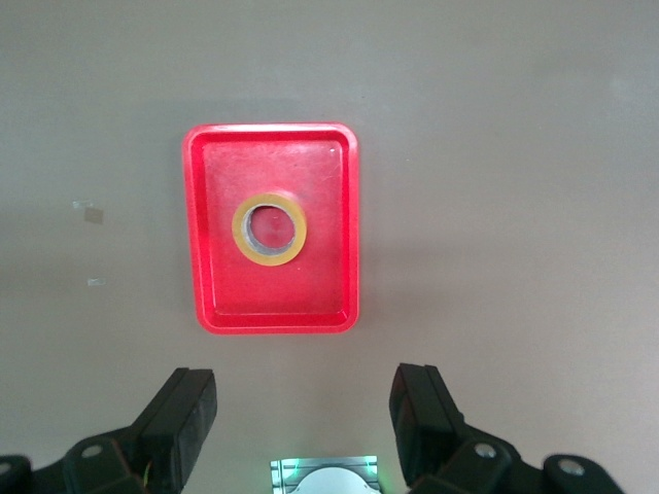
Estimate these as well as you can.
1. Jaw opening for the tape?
Approximately 0.110 meters
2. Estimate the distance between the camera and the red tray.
Approximately 0.670 meters
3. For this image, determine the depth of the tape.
Approximately 0.613 meters
